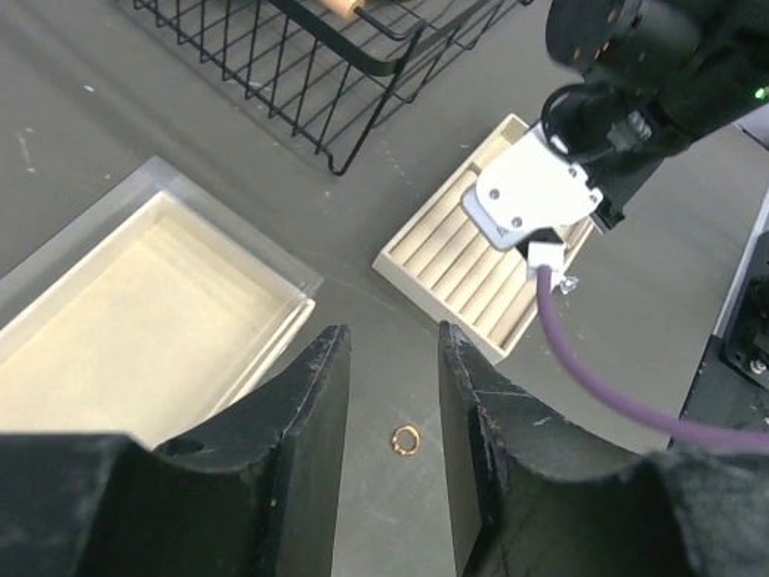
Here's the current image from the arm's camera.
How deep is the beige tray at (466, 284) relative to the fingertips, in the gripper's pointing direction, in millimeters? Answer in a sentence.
Projected onto the approach axis, the distance from the fingertips to the beige tray at (466, 284) comes to 227mm.
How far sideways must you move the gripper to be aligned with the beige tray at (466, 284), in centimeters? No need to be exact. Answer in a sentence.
The left-right offset of the beige tray at (466, 284) with respect to the end effector is 6cm right.
